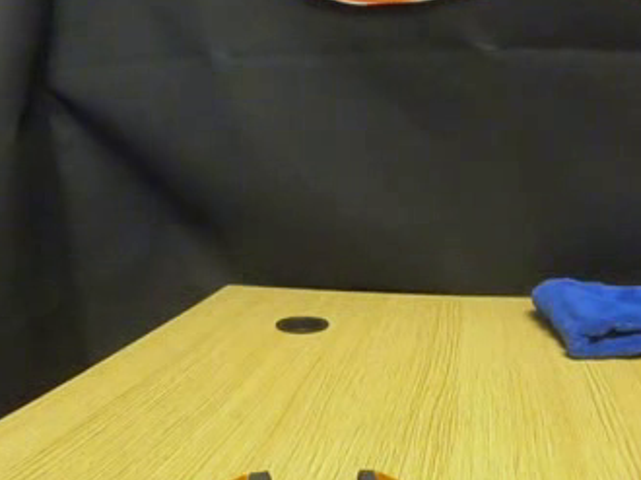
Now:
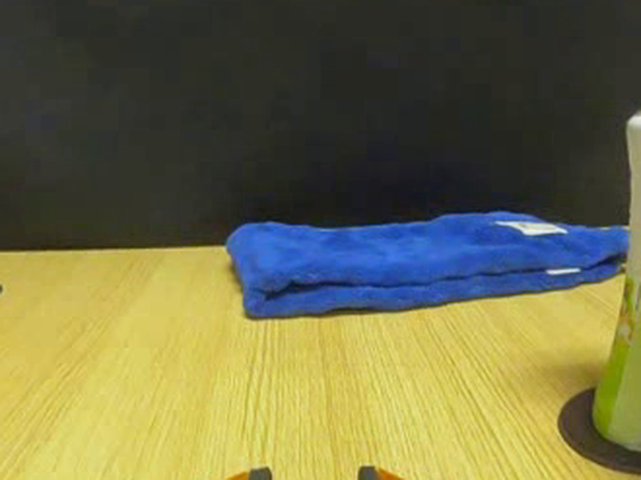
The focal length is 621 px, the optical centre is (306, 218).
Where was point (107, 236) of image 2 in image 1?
[416, 281]
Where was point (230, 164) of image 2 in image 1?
[538, 223]
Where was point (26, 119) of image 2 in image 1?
[349, 170]
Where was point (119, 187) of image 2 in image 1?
[434, 238]
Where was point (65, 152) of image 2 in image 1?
[385, 203]
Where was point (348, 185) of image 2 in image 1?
[637, 247]
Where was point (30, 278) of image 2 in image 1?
[350, 315]
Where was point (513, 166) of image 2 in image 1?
out of view
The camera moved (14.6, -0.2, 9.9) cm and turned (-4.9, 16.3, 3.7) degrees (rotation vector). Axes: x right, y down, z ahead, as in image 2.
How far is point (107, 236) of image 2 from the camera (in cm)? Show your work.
In image 1: (416, 281)
Lens distortion: too large to triangulate
Estimated depth ≈ 68.3 cm
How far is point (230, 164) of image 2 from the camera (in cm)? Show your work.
In image 1: (538, 223)
Lens distortion: too large to triangulate
Estimated depth ≈ 64.9 cm
